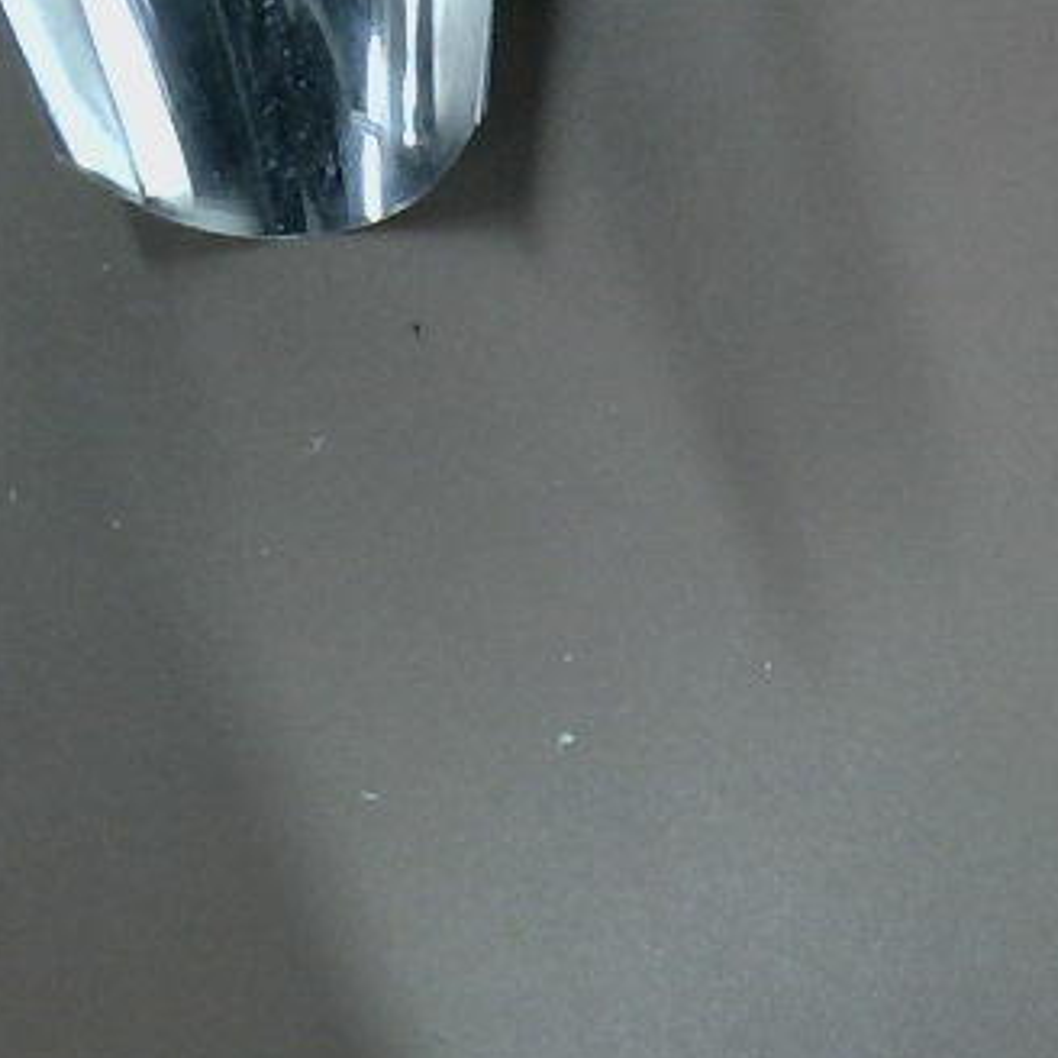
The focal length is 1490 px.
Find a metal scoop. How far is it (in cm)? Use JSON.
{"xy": [224, 14], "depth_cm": 24.2}
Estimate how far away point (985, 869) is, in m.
0.287
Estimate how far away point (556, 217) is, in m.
0.268
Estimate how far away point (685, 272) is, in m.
0.270
